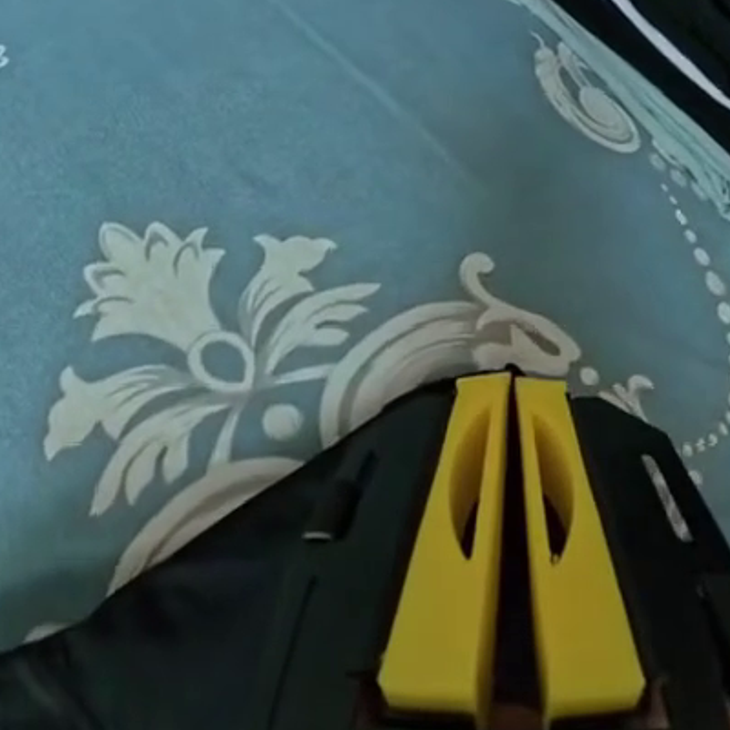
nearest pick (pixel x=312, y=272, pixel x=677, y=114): pixel x=312, y=272
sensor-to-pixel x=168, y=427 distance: 0.209 meters
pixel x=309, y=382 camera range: 0.231 meters
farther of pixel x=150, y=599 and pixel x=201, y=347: pixel x=201, y=347
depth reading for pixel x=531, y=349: 0.267 meters
